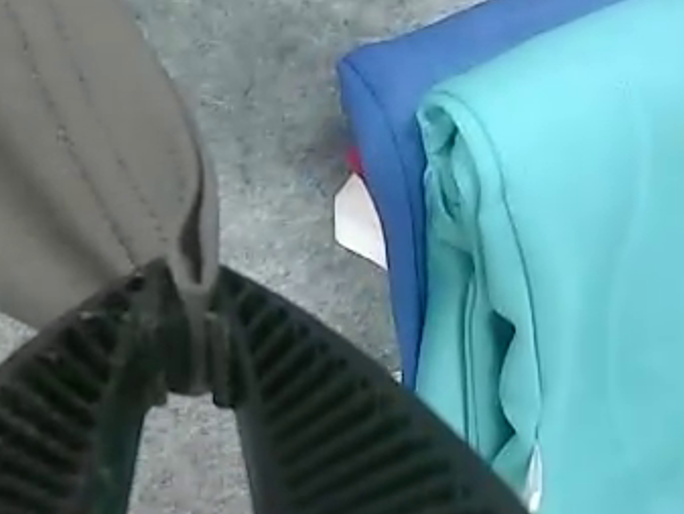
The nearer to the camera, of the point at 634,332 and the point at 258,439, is the point at 258,439.
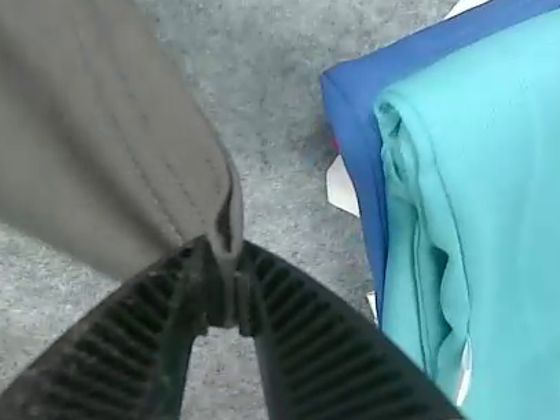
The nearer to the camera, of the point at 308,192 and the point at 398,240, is the point at 398,240.
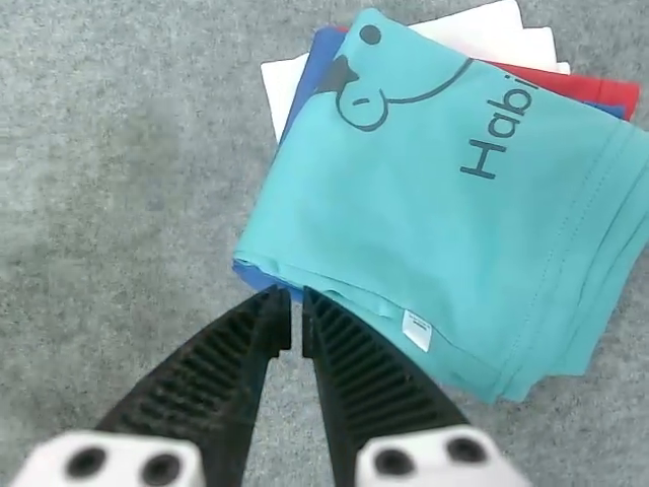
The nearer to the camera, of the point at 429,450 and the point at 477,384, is the point at 429,450.
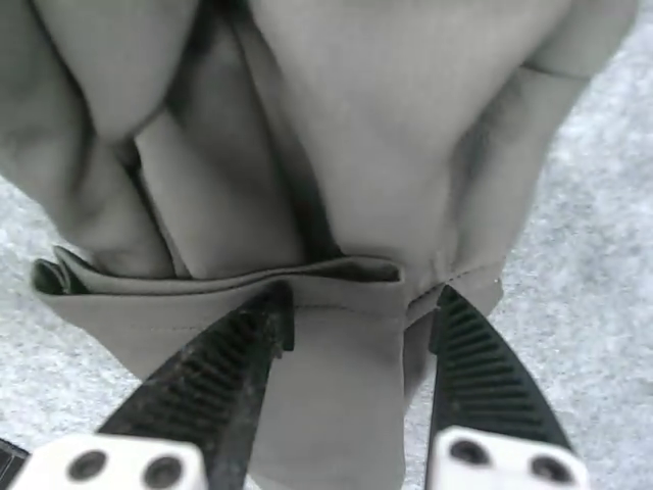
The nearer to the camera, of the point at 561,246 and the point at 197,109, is the point at 197,109.
